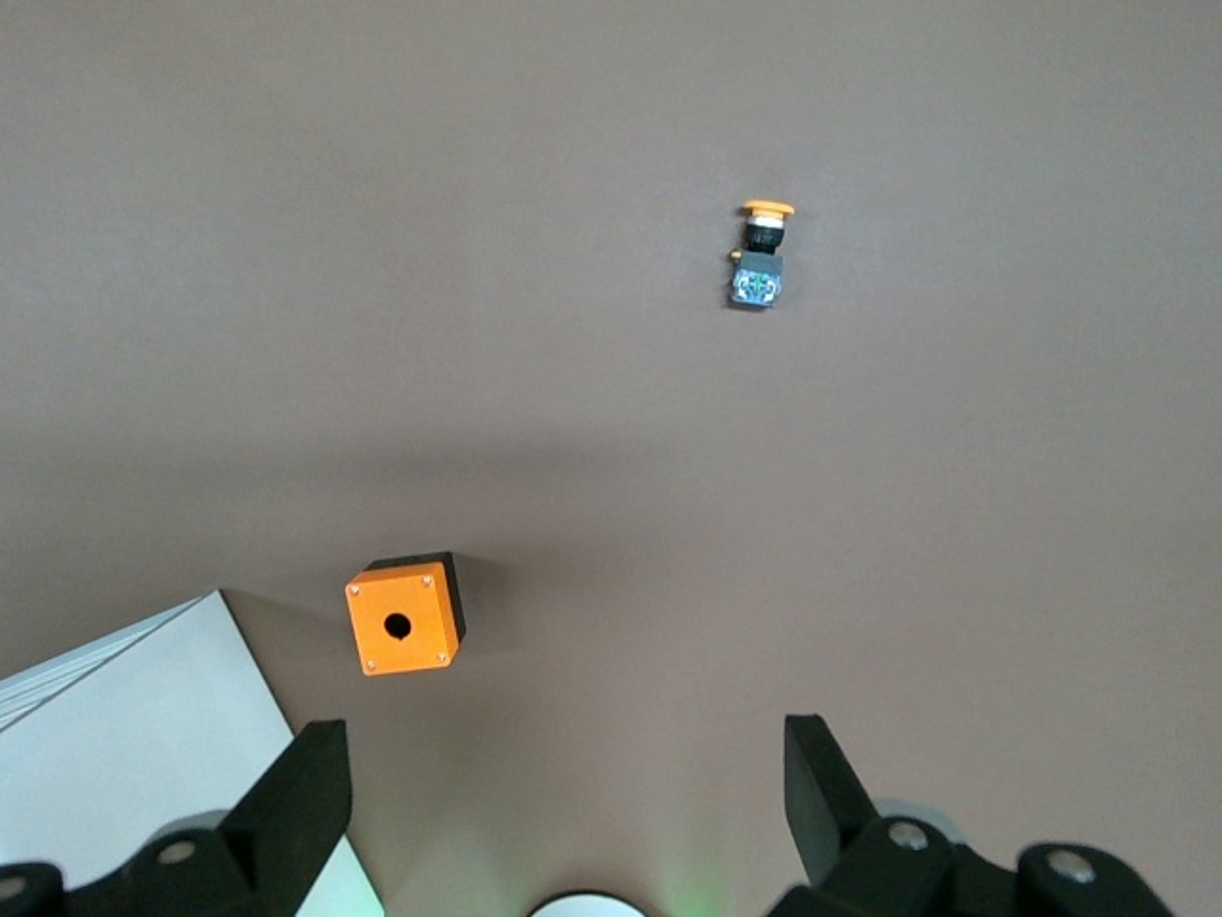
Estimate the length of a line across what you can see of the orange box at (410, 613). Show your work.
Real span ≈ 8.3 cm
Edges: (353, 625), (458, 604)
Apparent span = √((458 - 353)² + (625 - 604)²) = 107 px
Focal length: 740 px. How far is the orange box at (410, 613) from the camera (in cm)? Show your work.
Depth = focal length · real span / apparent span = 740 · 8.3 / 107 = 57.4 cm
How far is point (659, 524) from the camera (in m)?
0.626
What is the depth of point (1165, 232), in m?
0.567
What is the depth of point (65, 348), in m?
0.613
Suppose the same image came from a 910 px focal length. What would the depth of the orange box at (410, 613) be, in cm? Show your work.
Depth = focal length · real span / apparent span = 910 · 8.3 / 107 = 70.6 cm
